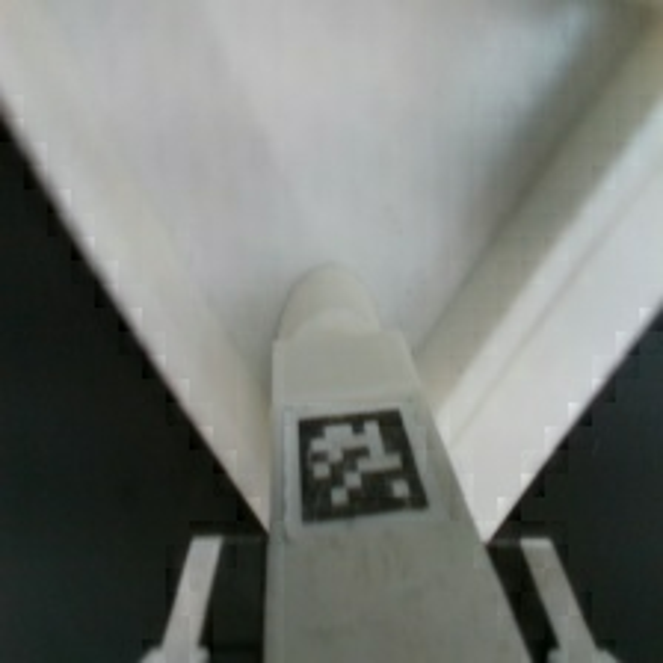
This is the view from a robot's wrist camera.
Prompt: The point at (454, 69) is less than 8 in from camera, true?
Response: Yes.

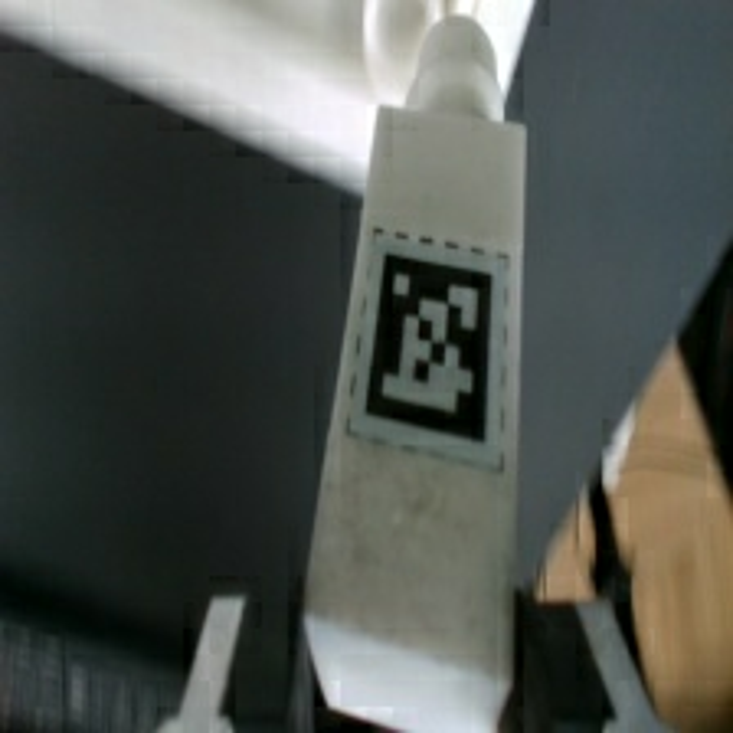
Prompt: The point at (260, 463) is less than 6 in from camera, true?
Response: No.

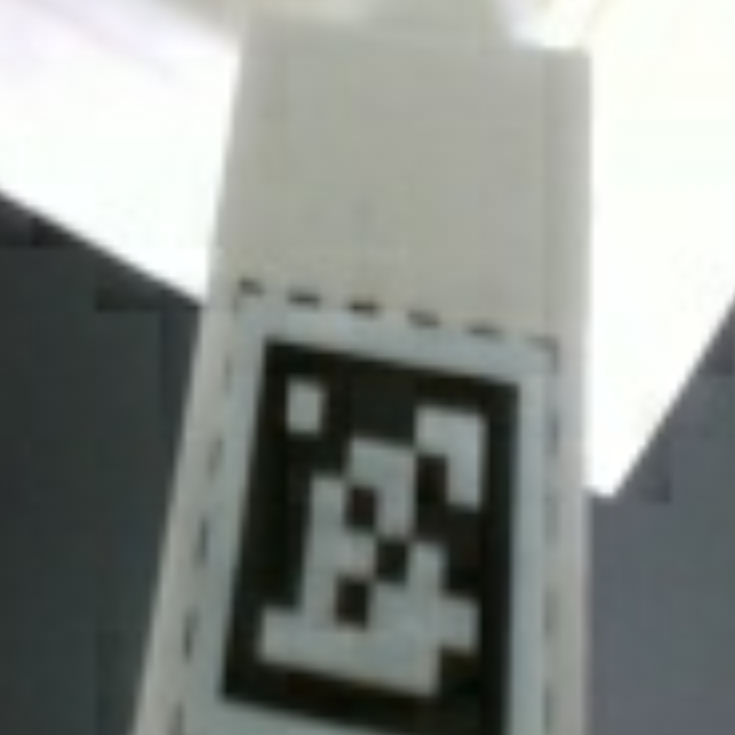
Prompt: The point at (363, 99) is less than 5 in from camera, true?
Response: Yes.

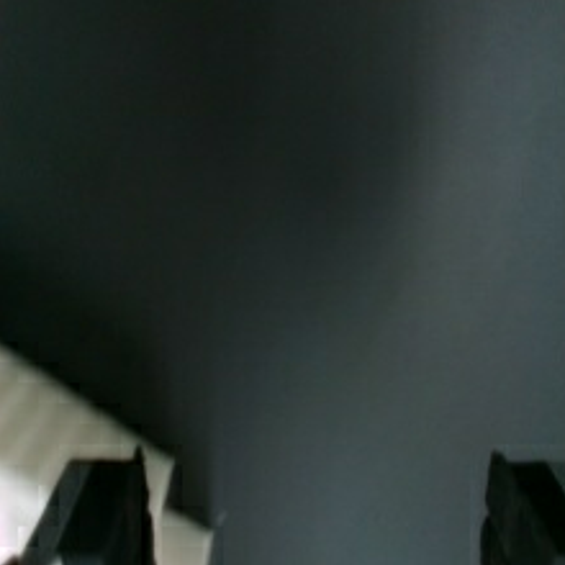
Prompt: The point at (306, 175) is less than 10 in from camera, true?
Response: Yes.

